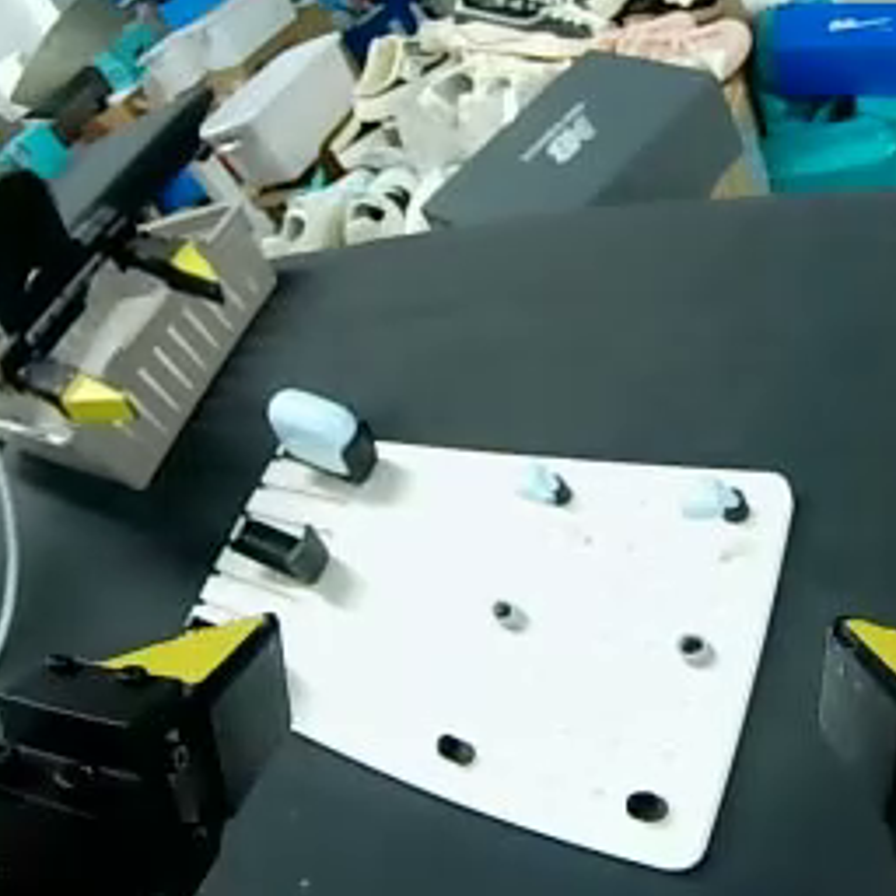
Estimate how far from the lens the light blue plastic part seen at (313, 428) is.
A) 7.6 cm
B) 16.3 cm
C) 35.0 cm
C)
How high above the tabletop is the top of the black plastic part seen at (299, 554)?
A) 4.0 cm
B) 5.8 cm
A)
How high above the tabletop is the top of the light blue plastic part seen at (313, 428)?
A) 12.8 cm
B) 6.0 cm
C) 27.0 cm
B)
